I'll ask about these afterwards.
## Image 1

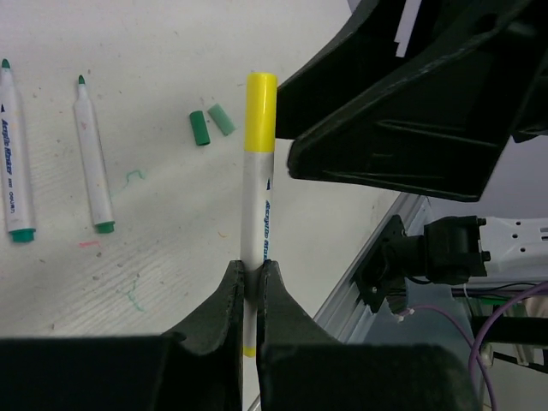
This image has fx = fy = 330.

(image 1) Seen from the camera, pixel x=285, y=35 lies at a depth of 447 mm.
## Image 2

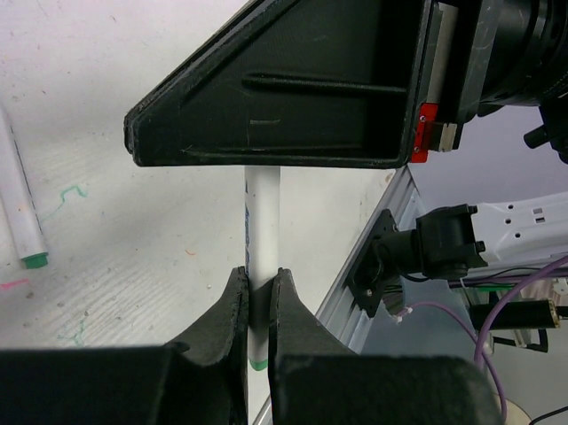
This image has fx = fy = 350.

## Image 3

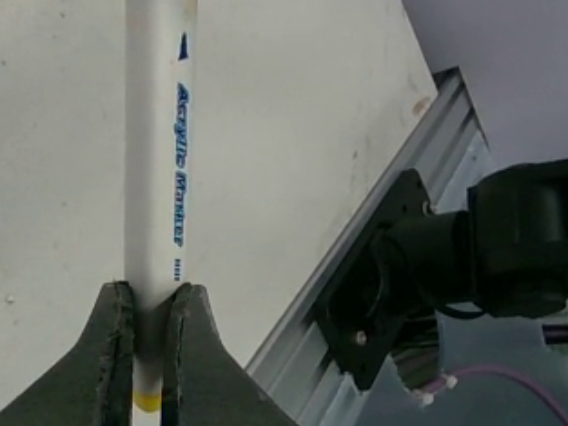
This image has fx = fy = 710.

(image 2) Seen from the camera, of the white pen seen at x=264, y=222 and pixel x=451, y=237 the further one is pixel x=451, y=237.
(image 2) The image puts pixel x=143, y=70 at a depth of 279 mm.
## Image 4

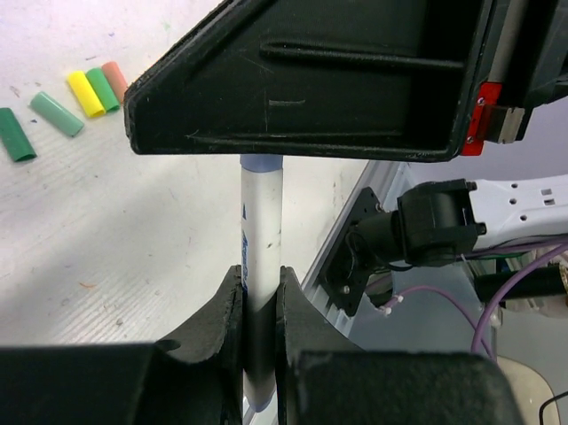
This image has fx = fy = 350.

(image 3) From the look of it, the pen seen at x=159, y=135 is 133 mm from the camera.
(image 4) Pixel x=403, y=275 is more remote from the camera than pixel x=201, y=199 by 244 mm.
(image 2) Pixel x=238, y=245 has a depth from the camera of 319 mm.
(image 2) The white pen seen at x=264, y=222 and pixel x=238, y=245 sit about 206 mm from each other.
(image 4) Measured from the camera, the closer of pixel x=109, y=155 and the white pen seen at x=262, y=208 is the white pen seen at x=262, y=208.
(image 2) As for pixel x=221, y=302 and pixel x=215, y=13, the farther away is pixel x=215, y=13.
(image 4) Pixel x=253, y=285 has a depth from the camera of 107 mm.
